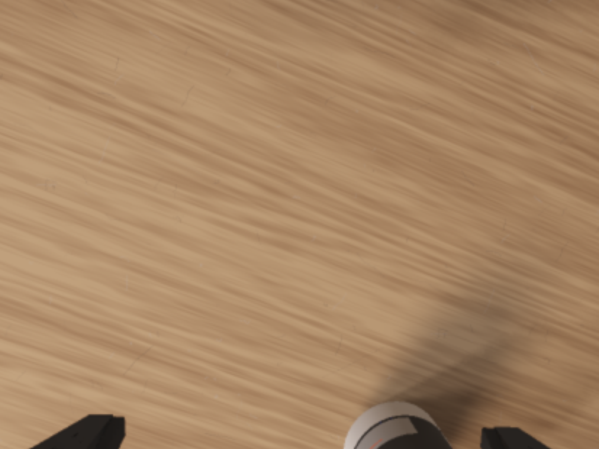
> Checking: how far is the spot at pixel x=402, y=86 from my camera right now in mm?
283 mm.
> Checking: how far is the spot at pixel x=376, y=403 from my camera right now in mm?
306 mm.
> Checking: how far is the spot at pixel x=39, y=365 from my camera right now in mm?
283 mm.
